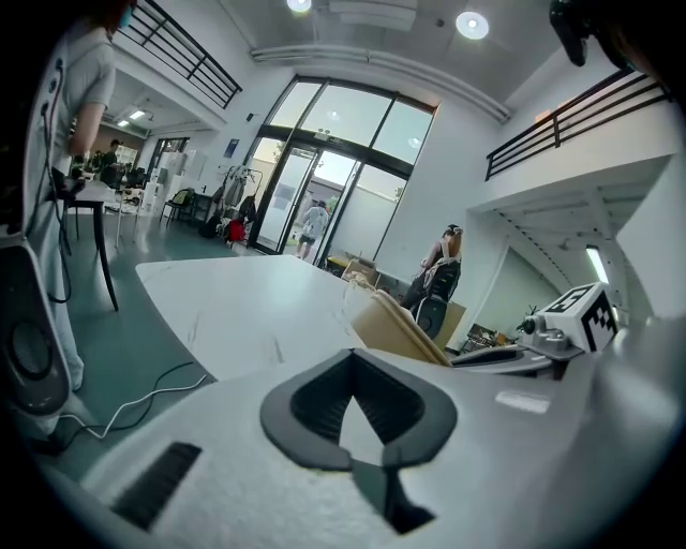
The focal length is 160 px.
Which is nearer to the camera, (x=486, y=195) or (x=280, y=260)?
(x=280, y=260)

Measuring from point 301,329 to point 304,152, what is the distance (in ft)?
12.471

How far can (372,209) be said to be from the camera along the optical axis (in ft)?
9.520

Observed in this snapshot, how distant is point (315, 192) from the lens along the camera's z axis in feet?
10.262

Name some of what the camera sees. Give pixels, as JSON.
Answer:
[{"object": "container", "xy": [392, 327]}]

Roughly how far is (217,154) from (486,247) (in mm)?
6027

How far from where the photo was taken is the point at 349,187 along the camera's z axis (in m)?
2.871

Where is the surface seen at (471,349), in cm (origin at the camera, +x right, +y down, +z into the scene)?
(257.2, 157.5, 269.1)

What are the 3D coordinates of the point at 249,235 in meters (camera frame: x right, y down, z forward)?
(-2.091, -0.812, 3.128)

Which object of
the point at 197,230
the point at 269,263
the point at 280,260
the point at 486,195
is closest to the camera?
the point at 269,263

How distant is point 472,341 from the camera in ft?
8.809

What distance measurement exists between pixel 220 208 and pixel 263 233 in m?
1.104

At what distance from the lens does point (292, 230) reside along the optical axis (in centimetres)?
320.2

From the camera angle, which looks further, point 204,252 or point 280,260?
point 204,252

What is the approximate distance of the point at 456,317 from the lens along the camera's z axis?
106.57 inches

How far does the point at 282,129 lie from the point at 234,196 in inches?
74.58

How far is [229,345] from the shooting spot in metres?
0.197

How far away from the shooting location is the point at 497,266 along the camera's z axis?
2.535 meters
